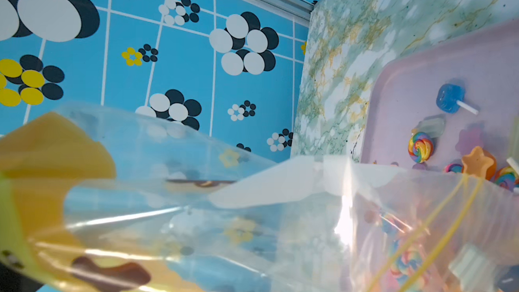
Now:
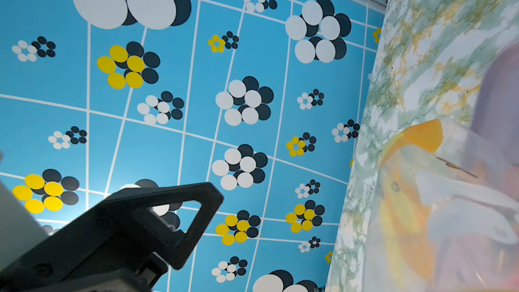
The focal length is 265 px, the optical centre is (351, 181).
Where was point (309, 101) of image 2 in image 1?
[240, 112]
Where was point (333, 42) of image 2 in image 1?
[261, 54]
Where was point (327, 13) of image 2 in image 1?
[253, 27]
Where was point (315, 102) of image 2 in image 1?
[247, 113]
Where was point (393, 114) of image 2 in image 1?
[317, 123]
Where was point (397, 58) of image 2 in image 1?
[318, 71]
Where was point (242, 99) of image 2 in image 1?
[166, 112]
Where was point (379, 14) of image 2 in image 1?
[305, 28]
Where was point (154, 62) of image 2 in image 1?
[57, 76]
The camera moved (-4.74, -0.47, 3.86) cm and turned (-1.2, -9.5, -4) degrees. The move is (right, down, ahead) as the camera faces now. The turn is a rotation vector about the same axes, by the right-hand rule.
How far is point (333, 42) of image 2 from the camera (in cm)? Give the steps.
In image 1: (261, 54)
Lens distortion: small, but non-square pixels can throw off triangulation
Depth by eye ≈ 61.4 cm
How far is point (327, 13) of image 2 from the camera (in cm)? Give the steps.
In image 1: (253, 27)
Lens distortion: small, but non-square pixels can throw off triangulation
Depth by eye ≈ 59.5 cm
